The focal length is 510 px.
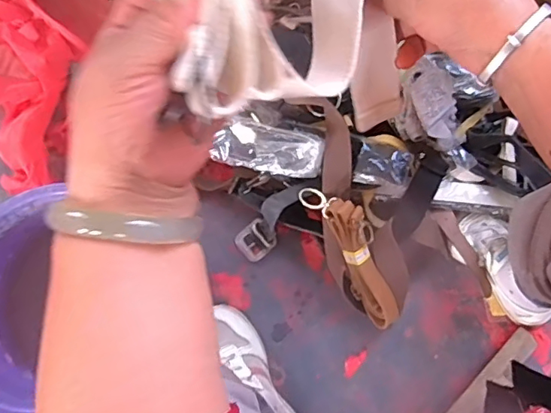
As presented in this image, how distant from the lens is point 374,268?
0.71 m

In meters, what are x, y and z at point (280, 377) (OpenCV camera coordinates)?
(0.018, 0.244, 0.803)

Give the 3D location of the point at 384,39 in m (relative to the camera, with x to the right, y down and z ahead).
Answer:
(0.075, -0.113, 0.327)

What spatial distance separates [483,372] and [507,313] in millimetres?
91

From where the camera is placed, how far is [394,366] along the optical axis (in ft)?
2.54

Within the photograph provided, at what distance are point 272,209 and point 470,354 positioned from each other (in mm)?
365

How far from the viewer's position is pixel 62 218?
27.9 cm

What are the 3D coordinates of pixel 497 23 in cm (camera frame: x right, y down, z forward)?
(12.3, -10.1, 25.5)

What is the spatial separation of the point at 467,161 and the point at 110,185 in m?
0.53

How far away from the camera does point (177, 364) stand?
0.28 m

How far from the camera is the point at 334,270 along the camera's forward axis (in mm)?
751

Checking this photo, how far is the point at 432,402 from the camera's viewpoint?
758mm

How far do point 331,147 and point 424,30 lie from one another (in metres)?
0.39

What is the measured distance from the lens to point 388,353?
779 mm

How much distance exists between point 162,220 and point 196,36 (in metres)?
0.10

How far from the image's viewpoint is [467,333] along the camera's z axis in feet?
2.48

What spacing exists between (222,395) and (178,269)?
3.02 inches

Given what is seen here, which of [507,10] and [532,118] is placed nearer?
[507,10]

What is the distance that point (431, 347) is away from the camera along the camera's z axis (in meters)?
0.77
